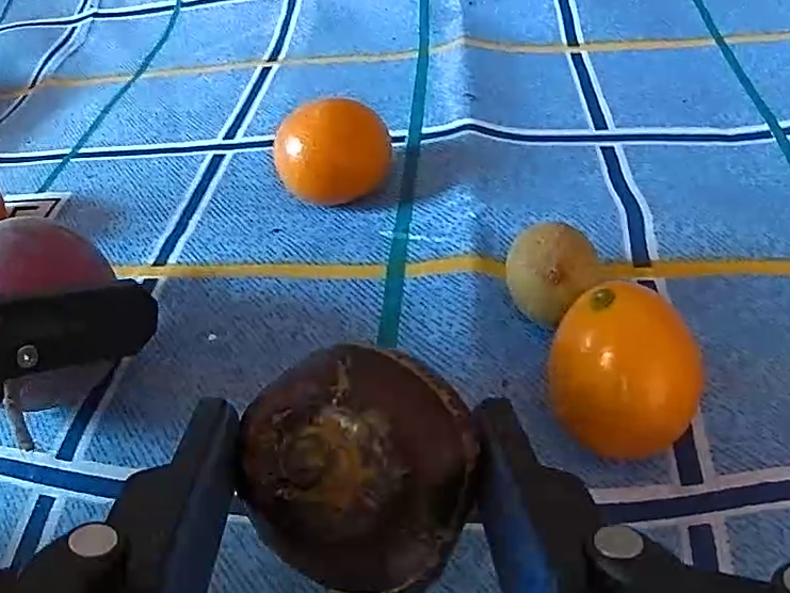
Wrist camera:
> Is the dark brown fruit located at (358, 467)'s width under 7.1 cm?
yes
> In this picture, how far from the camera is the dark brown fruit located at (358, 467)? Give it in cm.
9.5 cm
